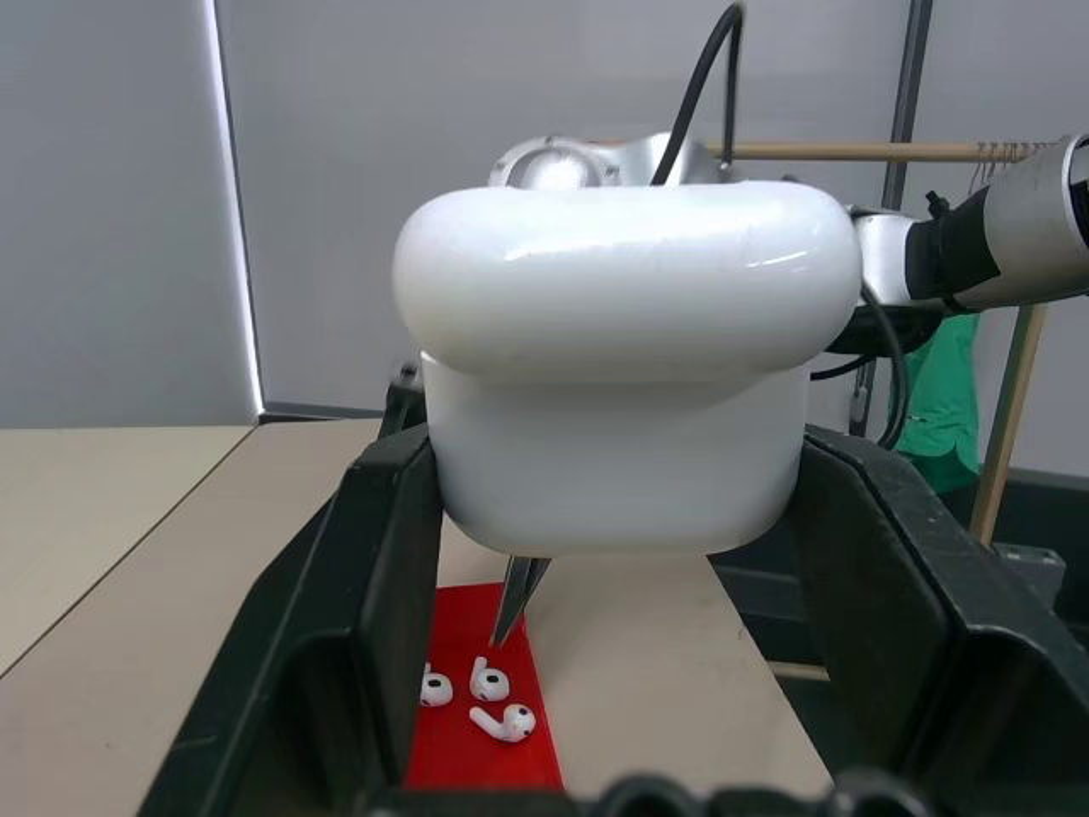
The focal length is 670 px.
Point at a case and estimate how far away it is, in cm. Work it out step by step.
Pixel: (621, 392)
Edges: (625, 186), (630, 548)
Span in the image = √((630 − 625)² + (548 − 186)²) = 362 px
Physical span ≈ 4.7 cm
Distance from the camera = focal length × physical span ÷ span in the image = 670 × 4.7 ÷ 362 = 8.7 cm
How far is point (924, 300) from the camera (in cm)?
34.6
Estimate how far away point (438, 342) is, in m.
0.076
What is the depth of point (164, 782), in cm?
5.2
